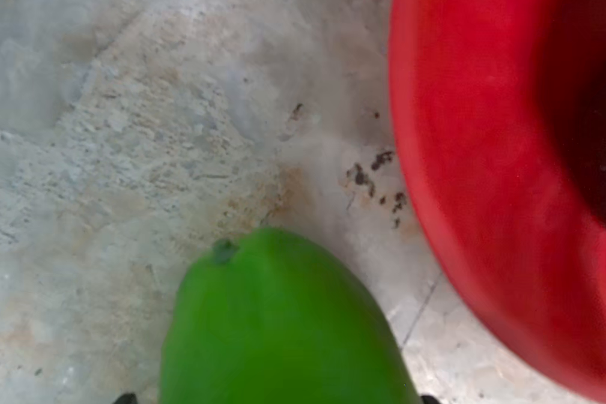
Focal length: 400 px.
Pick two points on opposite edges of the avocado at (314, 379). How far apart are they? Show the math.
Physical span ~ 4.9 cm
Edge pixels: (160, 379), (410, 379)
Apparent span = 410 - 160 = 250 px
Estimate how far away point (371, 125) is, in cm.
10.5
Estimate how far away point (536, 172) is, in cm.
8.9
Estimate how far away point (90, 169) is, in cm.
10.2
